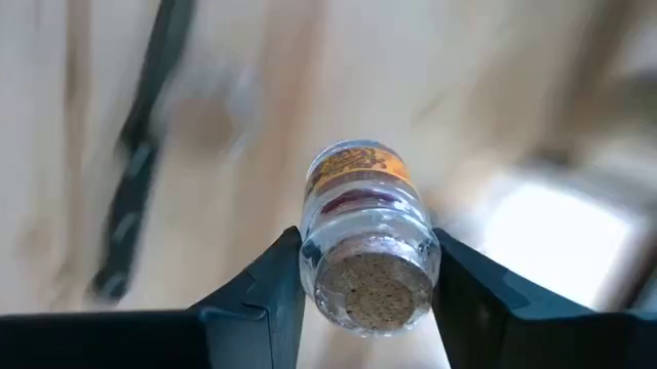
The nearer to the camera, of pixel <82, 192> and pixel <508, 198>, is pixel <82, 192>.
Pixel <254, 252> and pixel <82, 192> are 101 mm apart.
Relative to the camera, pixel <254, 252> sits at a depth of 217 mm.
